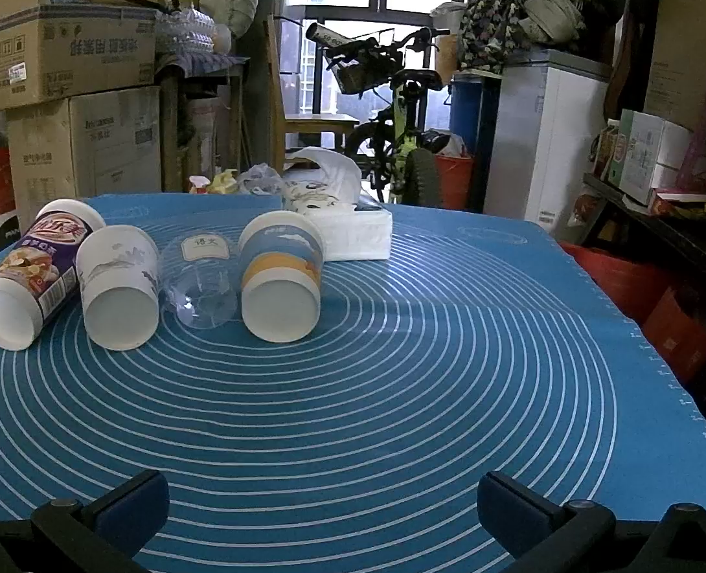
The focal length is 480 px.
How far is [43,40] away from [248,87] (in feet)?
4.315

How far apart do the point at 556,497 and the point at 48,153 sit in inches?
45.74

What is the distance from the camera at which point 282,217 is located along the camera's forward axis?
1.146 feet

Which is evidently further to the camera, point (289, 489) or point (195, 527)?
point (289, 489)

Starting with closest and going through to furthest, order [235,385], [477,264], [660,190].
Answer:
[235,385] → [477,264] → [660,190]

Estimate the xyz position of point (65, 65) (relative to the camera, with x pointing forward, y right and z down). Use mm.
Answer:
(842, -607, -511)

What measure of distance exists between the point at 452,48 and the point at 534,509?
93.48 inches

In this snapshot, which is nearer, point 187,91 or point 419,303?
point 419,303

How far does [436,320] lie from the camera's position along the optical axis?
361 millimetres

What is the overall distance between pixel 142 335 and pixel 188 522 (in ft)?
0.490

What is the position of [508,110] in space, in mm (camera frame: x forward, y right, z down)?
(1737, 600, -701)

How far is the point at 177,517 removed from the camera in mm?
178

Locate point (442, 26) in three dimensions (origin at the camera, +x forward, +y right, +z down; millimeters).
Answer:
(2512, 519, -1534)

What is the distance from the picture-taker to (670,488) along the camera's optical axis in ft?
0.683

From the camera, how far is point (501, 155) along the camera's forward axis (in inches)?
71.65

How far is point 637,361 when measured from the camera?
13.05 inches

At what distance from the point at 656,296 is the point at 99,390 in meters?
1.018

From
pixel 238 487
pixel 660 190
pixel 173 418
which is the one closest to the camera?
pixel 238 487

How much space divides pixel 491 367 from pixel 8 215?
1.236m

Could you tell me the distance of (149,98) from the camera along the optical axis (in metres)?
1.189

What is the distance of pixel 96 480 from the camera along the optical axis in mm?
190

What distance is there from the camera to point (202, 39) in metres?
1.358

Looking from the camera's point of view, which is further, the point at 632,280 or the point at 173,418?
the point at 632,280
